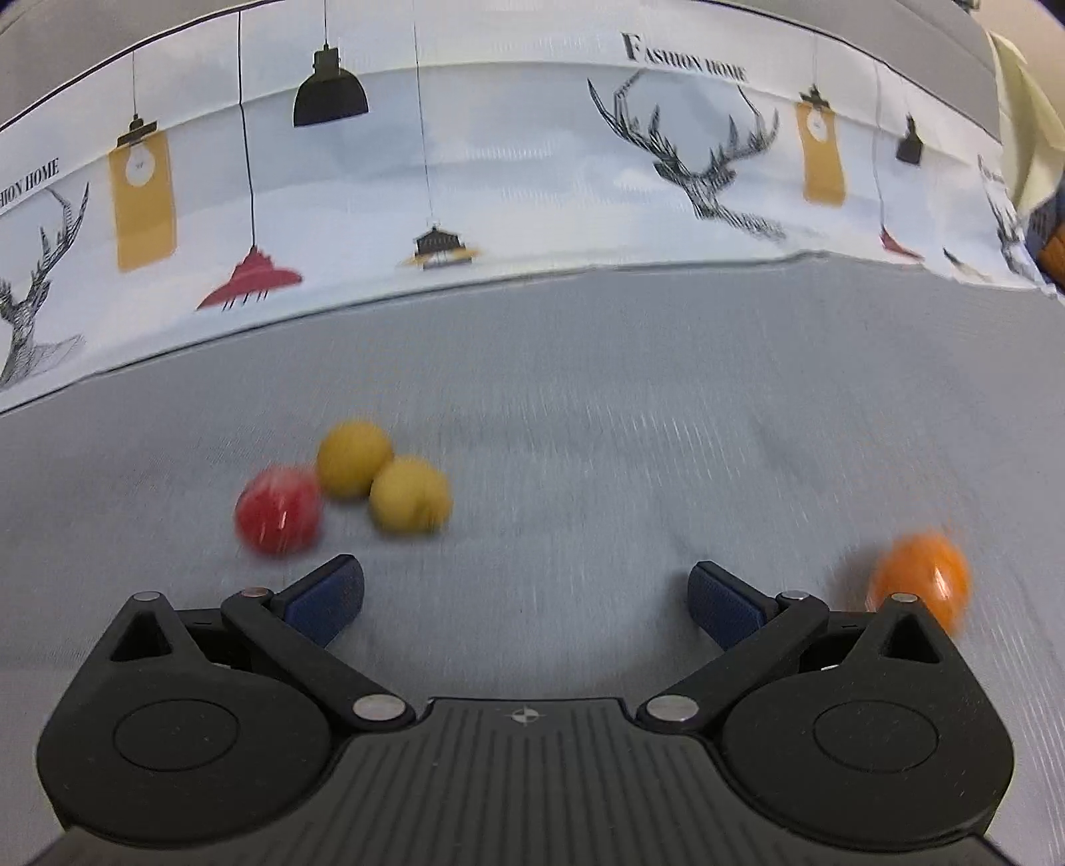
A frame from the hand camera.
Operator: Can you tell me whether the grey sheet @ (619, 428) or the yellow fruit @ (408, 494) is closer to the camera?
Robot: The yellow fruit.
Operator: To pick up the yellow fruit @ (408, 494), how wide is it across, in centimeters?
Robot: Roughly 2.6 centimeters.
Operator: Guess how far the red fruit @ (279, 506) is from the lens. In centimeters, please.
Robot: Approximately 14.3 centimeters.
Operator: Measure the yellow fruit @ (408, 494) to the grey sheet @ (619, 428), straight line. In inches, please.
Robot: It's about 3.4 inches.
